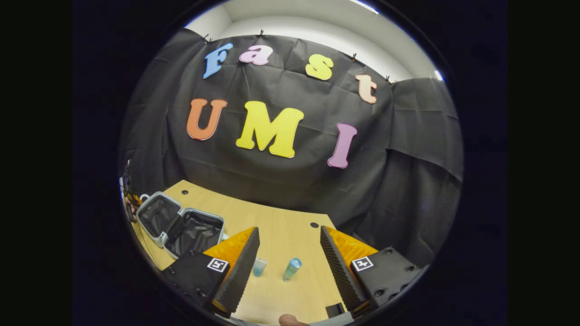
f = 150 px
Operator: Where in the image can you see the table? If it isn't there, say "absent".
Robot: (281, 217)
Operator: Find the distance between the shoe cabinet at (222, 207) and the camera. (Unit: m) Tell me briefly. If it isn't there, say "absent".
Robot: absent
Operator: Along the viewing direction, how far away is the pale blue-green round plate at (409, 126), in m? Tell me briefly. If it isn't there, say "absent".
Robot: absent
